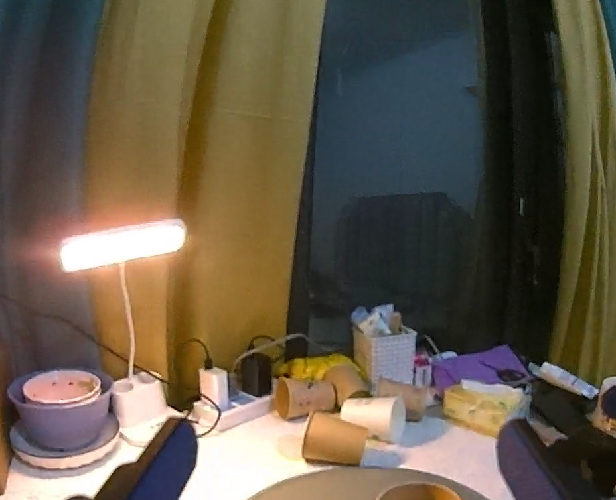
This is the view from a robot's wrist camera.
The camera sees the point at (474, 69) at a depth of 120.3 centimetres.
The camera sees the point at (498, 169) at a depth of 124.9 centimetres.
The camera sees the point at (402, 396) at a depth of 59.1 centimetres.
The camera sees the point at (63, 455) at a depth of 40.3 centimetres.
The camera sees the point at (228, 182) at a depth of 63.1 centimetres.
